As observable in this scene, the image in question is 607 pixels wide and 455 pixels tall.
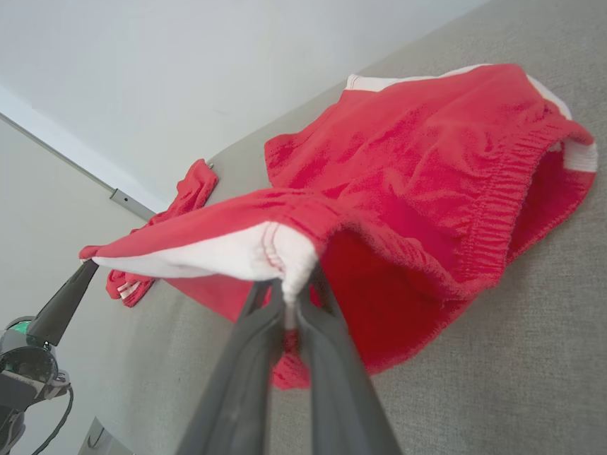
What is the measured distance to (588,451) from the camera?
10.4 cm

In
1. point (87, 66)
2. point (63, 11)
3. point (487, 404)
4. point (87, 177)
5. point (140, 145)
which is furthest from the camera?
point (87, 177)

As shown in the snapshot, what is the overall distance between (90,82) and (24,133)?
0.372 metres

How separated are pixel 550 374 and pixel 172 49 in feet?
2.510

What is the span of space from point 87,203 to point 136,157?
23.4 cm

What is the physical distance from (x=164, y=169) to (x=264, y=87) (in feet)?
1.582

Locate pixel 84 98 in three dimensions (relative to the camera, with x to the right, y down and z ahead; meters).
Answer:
(-0.529, -0.312, 0.821)

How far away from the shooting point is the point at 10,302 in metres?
0.881

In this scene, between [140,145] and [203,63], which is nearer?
[203,63]

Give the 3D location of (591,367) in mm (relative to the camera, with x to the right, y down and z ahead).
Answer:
(98, 48, 115)

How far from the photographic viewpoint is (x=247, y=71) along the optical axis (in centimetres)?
68.7

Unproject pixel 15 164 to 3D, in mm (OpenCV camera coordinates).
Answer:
(-806, -175, 943)

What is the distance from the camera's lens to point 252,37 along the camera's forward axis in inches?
24.47

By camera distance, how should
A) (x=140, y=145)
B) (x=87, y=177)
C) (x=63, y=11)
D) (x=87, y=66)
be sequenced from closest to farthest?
1. (x=63, y=11)
2. (x=87, y=66)
3. (x=140, y=145)
4. (x=87, y=177)

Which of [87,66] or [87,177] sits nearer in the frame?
[87,66]

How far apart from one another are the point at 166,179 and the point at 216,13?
23.11 inches

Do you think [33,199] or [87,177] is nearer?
[33,199]

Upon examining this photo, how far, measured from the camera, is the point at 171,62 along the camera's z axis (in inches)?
27.46

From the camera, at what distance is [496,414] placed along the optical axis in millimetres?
129

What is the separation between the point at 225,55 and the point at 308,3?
0.199 meters

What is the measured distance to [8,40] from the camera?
2.301 ft

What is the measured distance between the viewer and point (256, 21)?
0.591m

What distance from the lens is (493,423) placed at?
12.8 centimetres
